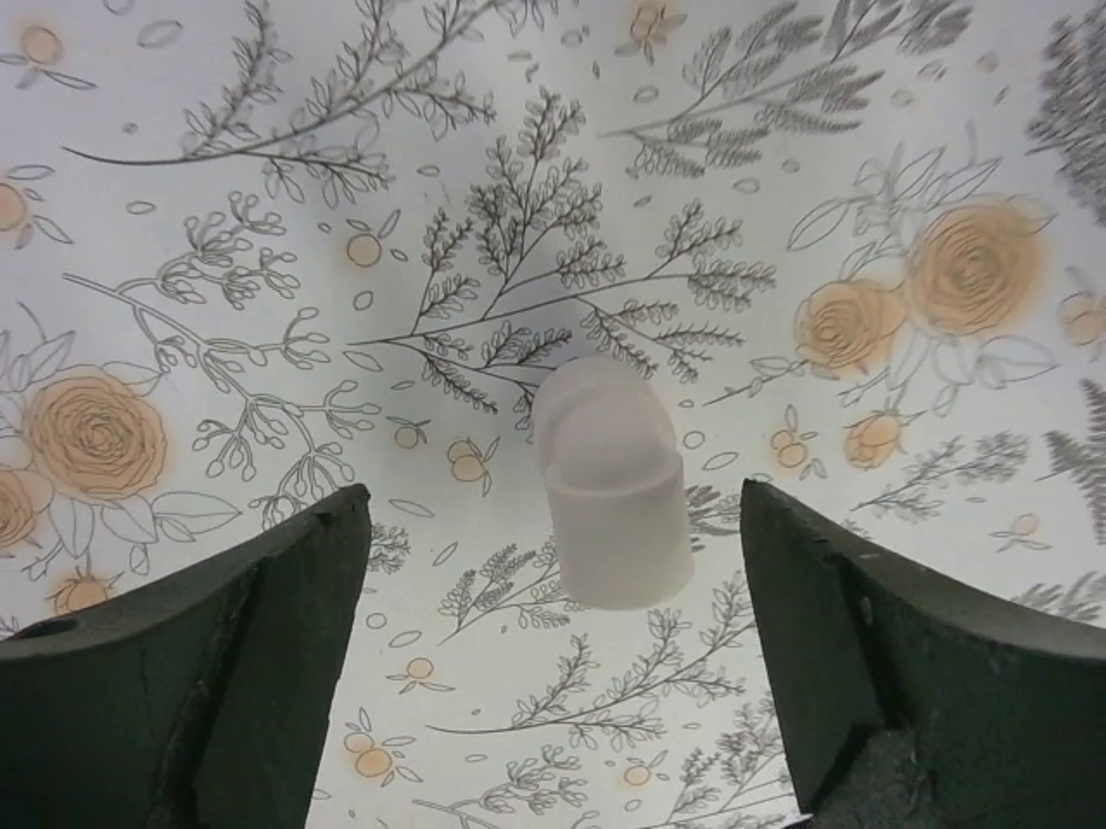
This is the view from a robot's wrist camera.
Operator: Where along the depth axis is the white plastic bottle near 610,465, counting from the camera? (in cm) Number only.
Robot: 15.2
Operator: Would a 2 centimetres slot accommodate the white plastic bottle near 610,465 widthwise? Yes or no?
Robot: No
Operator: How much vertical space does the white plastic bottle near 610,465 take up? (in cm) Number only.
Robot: 5.7
